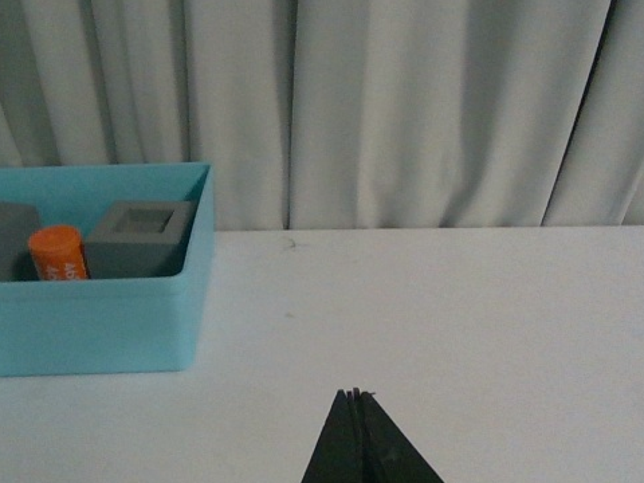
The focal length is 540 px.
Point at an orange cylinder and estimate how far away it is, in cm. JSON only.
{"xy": [57, 243], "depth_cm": 48.1}
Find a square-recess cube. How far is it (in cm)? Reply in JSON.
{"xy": [137, 239], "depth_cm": 49.0}
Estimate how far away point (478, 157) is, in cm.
62.6
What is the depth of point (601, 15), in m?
0.515
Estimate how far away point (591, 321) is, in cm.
52.7
